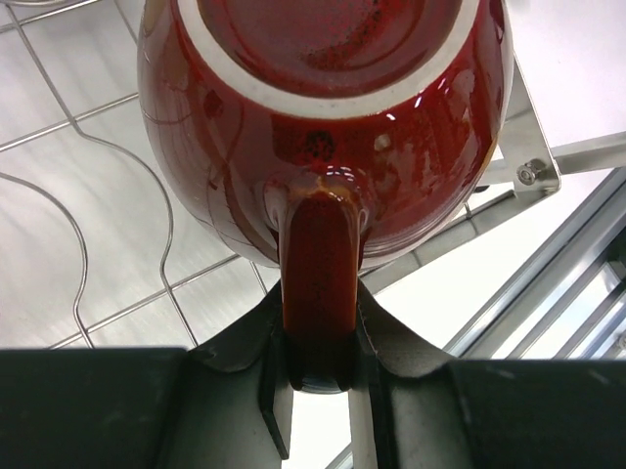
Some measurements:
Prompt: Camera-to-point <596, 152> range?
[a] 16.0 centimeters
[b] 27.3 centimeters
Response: [a] 16.0 centimeters

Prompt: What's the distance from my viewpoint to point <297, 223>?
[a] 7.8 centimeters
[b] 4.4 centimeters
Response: [a] 7.8 centimeters

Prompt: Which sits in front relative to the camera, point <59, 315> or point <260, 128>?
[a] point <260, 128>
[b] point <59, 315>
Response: [a] point <260, 128>

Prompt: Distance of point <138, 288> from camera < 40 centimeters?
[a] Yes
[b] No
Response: [a] Yes

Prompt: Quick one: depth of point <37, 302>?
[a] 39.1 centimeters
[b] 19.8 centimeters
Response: [b] 19.8 centimeters

